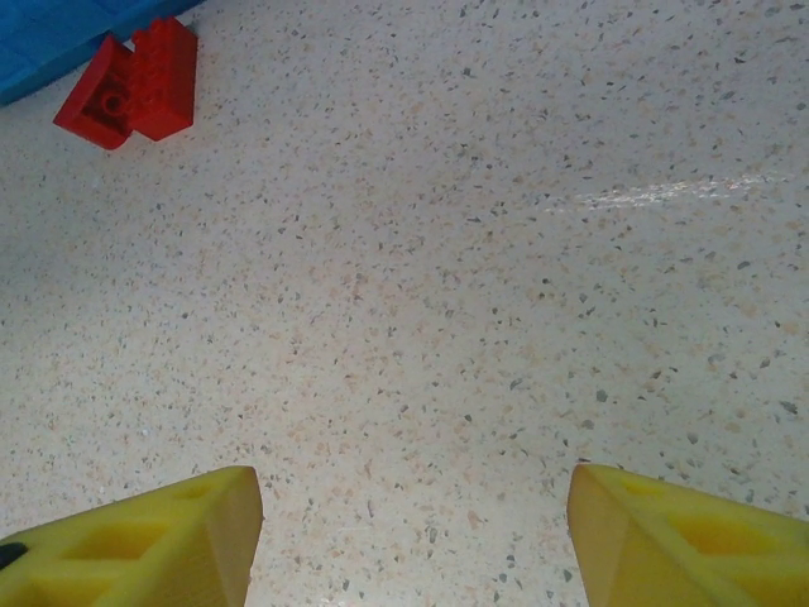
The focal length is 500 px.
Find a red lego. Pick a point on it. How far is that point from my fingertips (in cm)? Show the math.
Where the fingertips would meet: at (413, 492), depth ≈ 9.3 cm
Red lego: at (130, 91), depth ≈ 29.9 cm
Ahead = object depth - fingertip depth = 29.9 - 9.3 = 20.6 cm
Right of the fingertips ≈ -16.9 cm
Down from the fingertips ≈ -16.7 cm
Distance = √(ahead² + right² + down²) = √(20.6² + (-16.9)² + (-16.7)²) = 31.4 cm
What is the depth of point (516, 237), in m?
0.186
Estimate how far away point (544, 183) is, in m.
0.185
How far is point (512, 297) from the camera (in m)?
0.182
